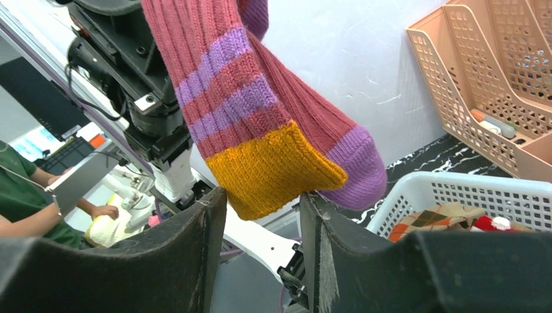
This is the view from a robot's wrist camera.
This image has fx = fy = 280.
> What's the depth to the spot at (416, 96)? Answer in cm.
about 67.0cm
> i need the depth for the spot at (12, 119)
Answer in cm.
about 209.6cm
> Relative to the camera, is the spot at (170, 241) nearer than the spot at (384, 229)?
yes
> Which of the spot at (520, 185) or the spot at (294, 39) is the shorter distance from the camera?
the spot at (520, 185)
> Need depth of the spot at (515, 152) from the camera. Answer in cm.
about 46.2cm
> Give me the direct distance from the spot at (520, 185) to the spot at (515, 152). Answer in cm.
about 11.3cm
